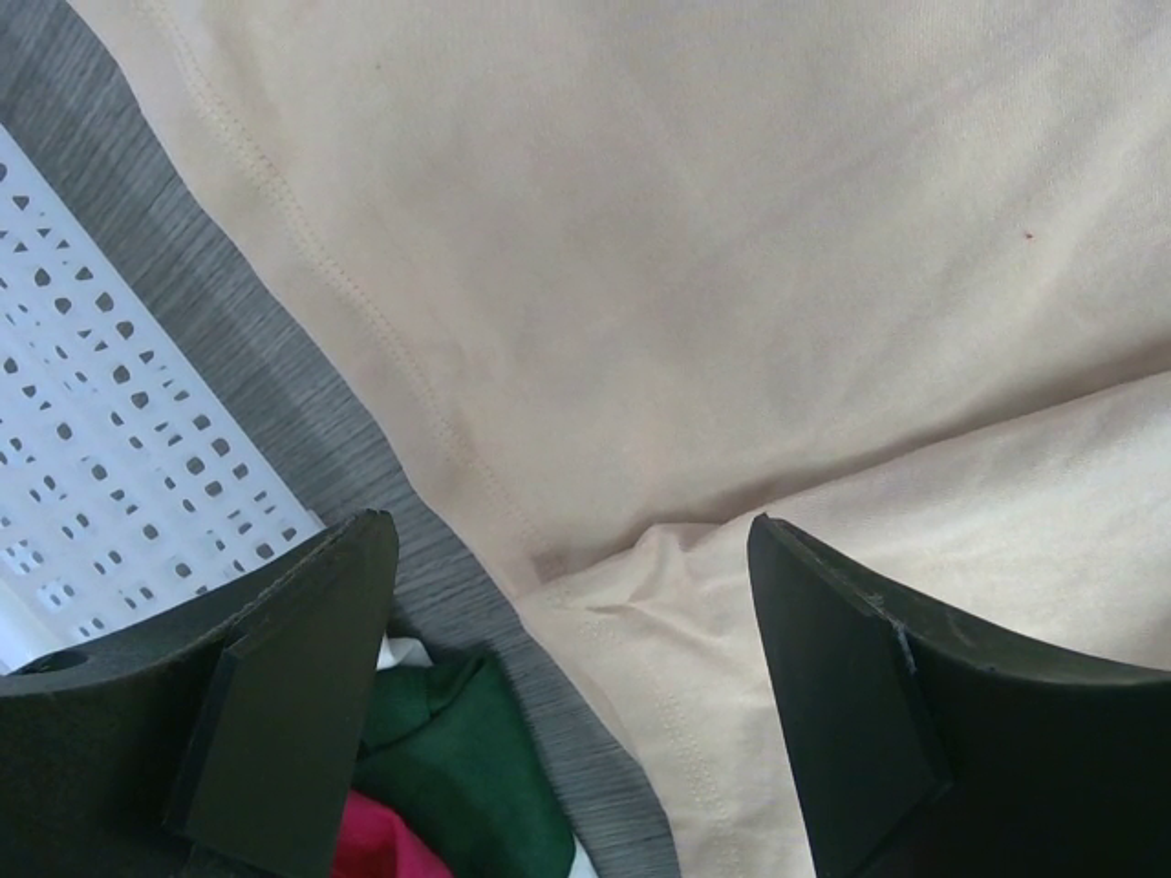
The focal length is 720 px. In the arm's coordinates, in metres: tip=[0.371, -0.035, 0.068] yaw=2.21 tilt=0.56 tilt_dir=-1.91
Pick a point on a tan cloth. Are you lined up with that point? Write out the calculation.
Tan cloth: at (655, 269)
Going straight down, the gripper lands at: (638, 434)
Offset right in the picture ~ 0.003 m
Offset up in the picture ~ 0.045 m
Picture right, in the arm's axes = (cos(yaw), sin(yaw)) = (cos(2.21), sin(2.21)) = (-0.597, 0.803)
Picture up, in the arm's axes = (-sin(yaw), cos(yaw)) = (-0.803, -0.597)
Move = offset right * picture right + offset up * picture up = 0.003 * (-0.597, 0.803) + 0.045 * (-0.803, -0.597) = (-0.038, -0.024) m
Target = tip + move = (0.371, -0.035) + (-0.038, -0.024) = (0.333, -0.059) m
Length of the move = sqrt((-0.038)**2 + (-0.024)**2) = 0.045 m
Lined up (within 0.02 m)? 0.045 >= 0.02, so no
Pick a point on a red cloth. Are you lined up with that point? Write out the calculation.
Red cloth: at (376, 842)
Going straight down, the gripper lands at: (638, 434)
Offset right in the picture ~ -0.071 m
Offset up in the picture ~ -0.136 m
Picture right, in the arm's axes = (cos(yaw), sin(yaw)) = (cos(2.21), sin(2.21)) = (-0.597, 0.803)
Picture up, in the arm's axes = (-sin(yaw), cos(yaw)) = (-0.803, -0.597)
Move = offset right * picture right + offset up * picture up = -0.071 * (-0.597, 0.803) + (-0.136) * (-0.803, -0.597) = (0.152, 0.024) m
Target = tip + move = (0.371, -0.035) + (0.152, 0.024) = (0.523, -0.011) m
Length of the move = sqrt(0.152**2 + 0.024**2) = 0.154 m
Lined up (within 0.02 m)? 0.154 >= 0.02, so no
